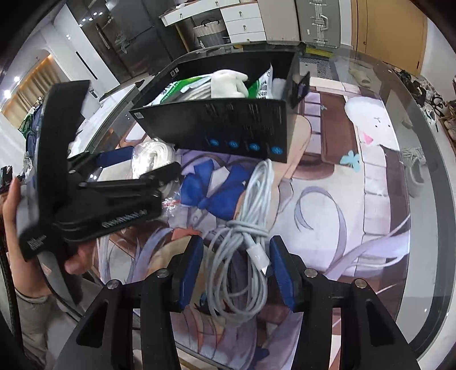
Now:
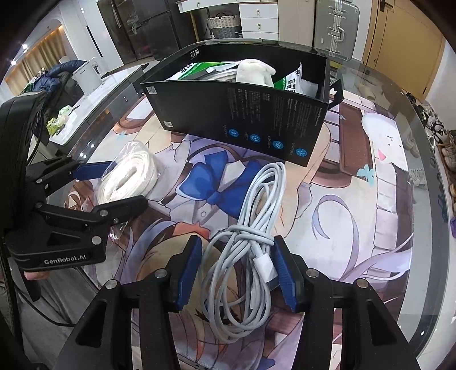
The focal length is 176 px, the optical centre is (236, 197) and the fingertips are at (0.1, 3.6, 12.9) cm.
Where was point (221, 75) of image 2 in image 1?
[198, 90]
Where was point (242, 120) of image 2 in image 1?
[219, 130]
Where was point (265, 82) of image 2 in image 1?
[237, 89]
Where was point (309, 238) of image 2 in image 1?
[292, 230]
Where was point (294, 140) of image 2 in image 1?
[267, 140]
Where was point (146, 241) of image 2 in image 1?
[150, 247]
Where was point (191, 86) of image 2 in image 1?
[169, 108]
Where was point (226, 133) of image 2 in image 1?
[209, 144]
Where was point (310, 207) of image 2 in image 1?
[291, 201]
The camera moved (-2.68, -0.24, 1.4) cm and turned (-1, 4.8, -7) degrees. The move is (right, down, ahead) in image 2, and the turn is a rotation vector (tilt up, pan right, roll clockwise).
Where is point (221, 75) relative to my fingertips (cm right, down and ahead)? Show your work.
In image 1: (198, 90)
Lens distortion: too large to triangulate
Estimated depth ≈ 14.6 cm
Right of the camera ≈ -1.5 cm
Down from the camera ≈ -12.4 cm
Offset = (right, down, depth) - fingertips = (-1.5, -12.4, 14.6) - (0.1, 3.6, 12.9) = (-1.6, -16.0, 1.7) cm
Would closing now pinch that exact spot? no
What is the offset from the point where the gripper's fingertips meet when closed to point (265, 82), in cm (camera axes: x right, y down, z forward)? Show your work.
In image 1: (237, 89)
Lens distortion: too large to triangulate
Estimated depth ≈ 14.8 cm
Right of the camera ≈ 2.9 cm
Down from the camera ≈ -11.7 cm
Offset = (right, down, depth) - fingertips = (2.9, -11.7, 14.8) - (0.1, 3.6, 12.9) = (2.8, -15.3, 1.9) cm
Would closing now pinch that exact spot? no
